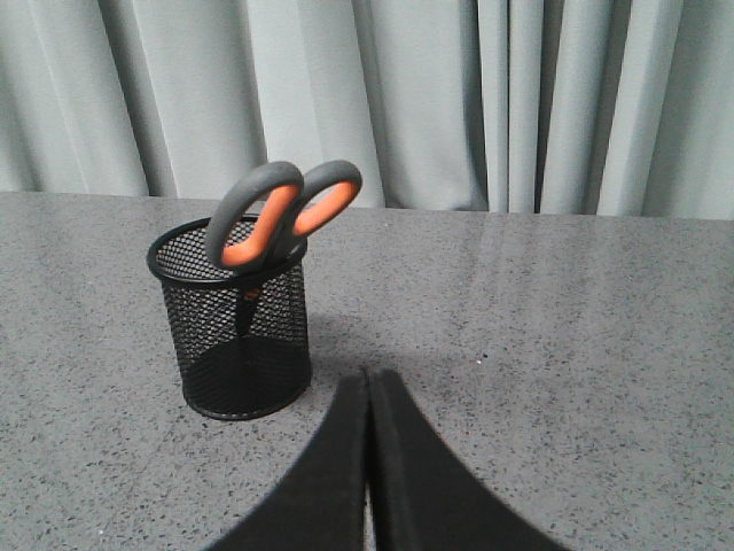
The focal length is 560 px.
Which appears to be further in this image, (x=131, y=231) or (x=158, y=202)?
(x=158, y=202)

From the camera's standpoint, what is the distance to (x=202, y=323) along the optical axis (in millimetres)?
300

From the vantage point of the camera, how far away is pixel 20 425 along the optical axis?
33.2 centimetres

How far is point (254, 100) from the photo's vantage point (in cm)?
63.4

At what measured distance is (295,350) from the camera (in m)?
0.336

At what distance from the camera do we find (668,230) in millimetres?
538

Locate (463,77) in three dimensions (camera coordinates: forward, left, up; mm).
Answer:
(572, -94, 189)

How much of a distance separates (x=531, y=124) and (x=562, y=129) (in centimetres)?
3.2

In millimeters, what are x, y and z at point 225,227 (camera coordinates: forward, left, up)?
(240, 62, 15)

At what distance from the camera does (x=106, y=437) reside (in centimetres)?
32.1

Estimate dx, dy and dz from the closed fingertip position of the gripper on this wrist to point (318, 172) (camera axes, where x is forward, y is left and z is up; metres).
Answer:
(0.137, 0.025, 0.073)

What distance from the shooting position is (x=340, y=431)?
0.088m

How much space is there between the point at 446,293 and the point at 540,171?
0.745 ft

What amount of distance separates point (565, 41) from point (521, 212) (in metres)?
0.171

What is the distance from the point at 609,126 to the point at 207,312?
456 millimetres

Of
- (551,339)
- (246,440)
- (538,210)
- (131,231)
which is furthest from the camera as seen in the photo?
(538,210)

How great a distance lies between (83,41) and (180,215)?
0.207m

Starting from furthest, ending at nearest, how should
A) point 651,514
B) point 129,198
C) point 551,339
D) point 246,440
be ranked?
point 129,198 → point 551,339 → point 246,440 → point 651,514

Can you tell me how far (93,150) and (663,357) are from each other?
2.031 feet

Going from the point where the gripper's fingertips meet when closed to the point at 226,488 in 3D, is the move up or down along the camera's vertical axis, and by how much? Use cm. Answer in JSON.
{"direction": "down", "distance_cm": 8.3}

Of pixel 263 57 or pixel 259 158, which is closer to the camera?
pixel 263 57

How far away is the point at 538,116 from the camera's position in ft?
1.872

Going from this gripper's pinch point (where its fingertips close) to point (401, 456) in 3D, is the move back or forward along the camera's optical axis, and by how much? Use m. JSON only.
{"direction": "back", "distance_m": 0.037}

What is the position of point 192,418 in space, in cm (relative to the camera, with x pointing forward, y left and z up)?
(33.3, 10.6, -9.1)

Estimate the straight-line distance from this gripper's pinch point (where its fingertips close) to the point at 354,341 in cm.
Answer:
28.0

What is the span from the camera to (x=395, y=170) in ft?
2.094

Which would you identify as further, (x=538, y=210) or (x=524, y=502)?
(x=538, y=210)
